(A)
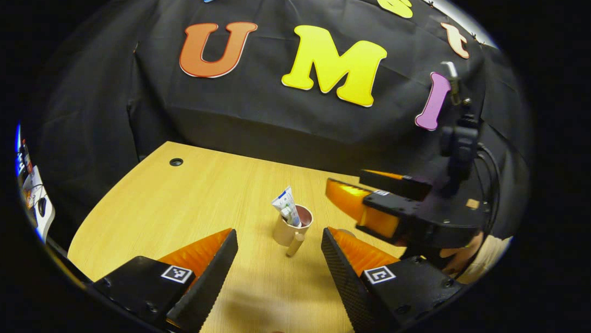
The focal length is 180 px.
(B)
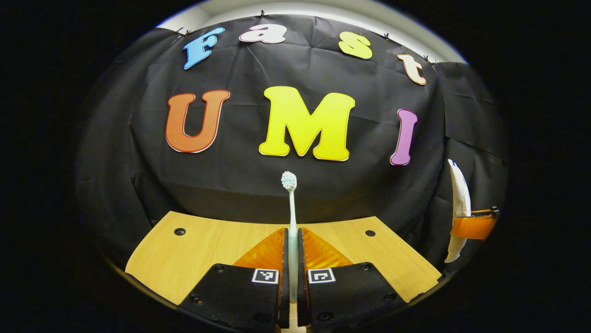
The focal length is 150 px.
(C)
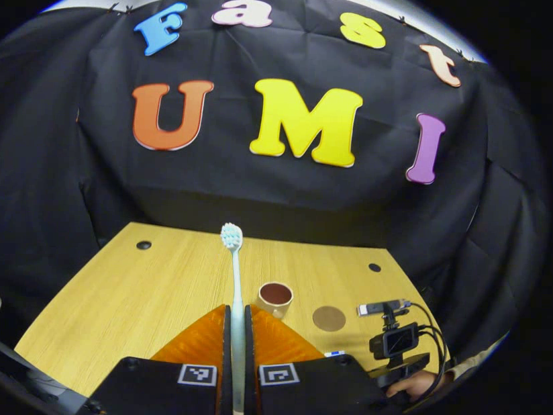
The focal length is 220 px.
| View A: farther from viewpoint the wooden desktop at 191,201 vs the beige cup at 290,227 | wooden desktop |
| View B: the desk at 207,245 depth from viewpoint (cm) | 39.3 |
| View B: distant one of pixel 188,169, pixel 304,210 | pixel 304,210 |
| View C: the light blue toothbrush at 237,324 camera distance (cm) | 11.9 |
